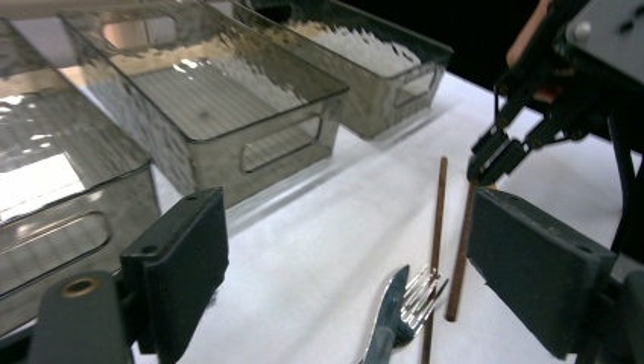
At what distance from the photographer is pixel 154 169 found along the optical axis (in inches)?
11.41

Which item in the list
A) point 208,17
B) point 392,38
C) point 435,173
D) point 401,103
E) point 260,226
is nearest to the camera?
point 260,226

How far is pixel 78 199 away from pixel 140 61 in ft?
0.98

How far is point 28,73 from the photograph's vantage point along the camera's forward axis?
0.33 metres

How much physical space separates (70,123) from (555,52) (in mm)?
378

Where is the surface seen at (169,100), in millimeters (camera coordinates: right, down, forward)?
(-171, -92, 368)

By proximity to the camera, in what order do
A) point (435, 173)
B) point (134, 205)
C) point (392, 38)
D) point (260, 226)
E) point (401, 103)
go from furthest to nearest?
point (392, 38)
point (401, 103)
point (435, 173)
point (260, 226)
point (134, 205)

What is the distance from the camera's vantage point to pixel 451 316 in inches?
8.94

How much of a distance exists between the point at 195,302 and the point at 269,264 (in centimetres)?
16.6

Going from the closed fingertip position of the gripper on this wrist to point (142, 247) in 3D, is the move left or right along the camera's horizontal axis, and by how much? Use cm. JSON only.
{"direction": "left", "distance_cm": 4.5}

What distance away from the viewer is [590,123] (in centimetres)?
20.2

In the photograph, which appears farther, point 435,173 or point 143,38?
point 143,38

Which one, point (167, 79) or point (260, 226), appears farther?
point (167, 79)

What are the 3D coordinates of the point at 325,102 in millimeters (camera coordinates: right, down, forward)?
(3, -67, 275)

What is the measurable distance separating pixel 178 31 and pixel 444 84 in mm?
390

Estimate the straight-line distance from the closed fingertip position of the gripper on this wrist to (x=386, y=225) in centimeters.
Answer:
17.8

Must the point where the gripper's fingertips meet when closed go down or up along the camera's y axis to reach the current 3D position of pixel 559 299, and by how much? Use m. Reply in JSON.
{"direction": "down", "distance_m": 0.017}

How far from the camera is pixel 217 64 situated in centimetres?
43.8

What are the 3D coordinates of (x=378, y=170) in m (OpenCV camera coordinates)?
(0.058, -0.012, 0.336)

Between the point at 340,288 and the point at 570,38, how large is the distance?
0.630ft

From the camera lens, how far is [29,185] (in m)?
0.25

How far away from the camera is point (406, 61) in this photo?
454 mm

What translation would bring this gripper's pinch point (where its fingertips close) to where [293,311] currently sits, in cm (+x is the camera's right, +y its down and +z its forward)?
(-2.8, 7.7, 10.2)

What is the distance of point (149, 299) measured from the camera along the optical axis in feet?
0.21

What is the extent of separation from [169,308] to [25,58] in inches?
14.76

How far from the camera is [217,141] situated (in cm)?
21.6
